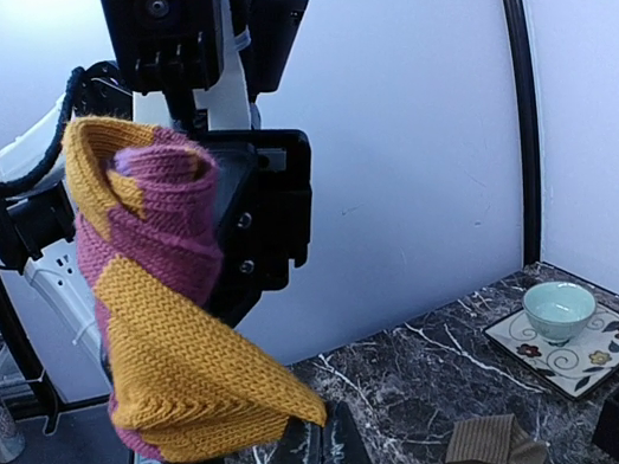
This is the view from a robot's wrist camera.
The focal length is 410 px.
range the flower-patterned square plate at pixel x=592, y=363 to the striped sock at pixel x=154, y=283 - 60 cm
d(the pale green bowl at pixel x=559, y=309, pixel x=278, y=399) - 62 cm
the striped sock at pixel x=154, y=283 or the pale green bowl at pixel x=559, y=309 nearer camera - the striped sock
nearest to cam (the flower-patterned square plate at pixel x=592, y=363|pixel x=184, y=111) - pixel x=184, y=111
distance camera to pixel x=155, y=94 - 15 cm
